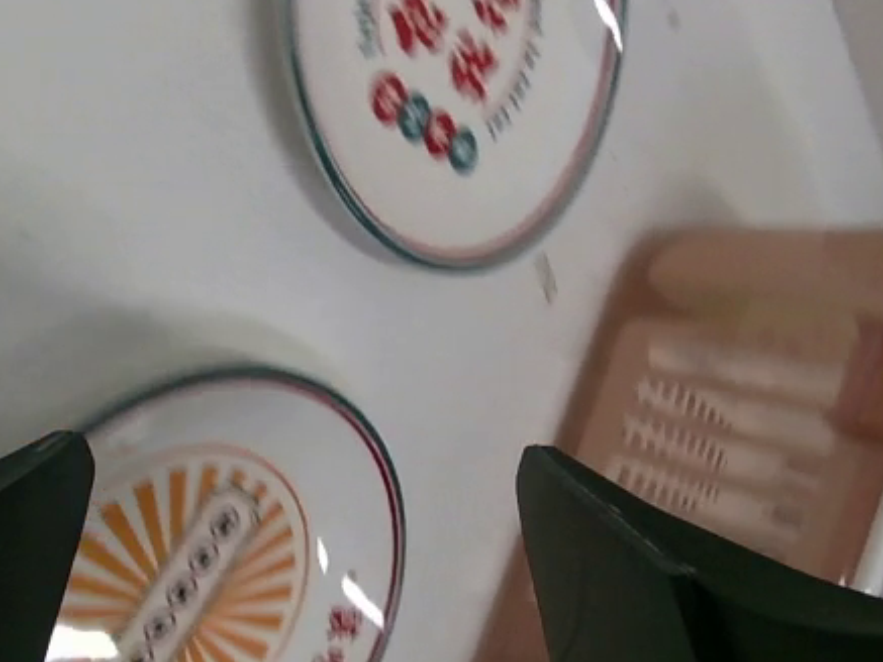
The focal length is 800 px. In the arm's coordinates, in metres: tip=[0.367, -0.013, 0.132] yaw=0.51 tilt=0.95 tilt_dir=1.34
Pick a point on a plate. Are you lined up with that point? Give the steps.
Plate: pixel (455, 5)
Where the gripper would land if lowered straight down: (44, 354)
Error right in the picture ~ 0.171 m
Error up in the picture ~ 0.117 m
Picture right, in the arm's axes = (cos(yaw), sin(yaw)) = (cos(0.51), sin(0.51)) = (0.873, 0.488)
Picture up, in the arm's axes = (-sin(yaw), cos(yaw)) = (-0.488, 0.873)
Move = error right * picture right + error up * picture up = 0.171 * (0.873, 0.488) + 0.117 * (-0.488, 0.873) = (0.092, 0.186) m
Target = tip + move = (0.367, -0.013) + (0.092, 0.186) = (0.459, 0.173) m
Length of the move = sqrt(0.092**2 + 0.186**2) = 0.208 m
Lined up (within 0.02 m)? 0.208 >= 0.02, so no
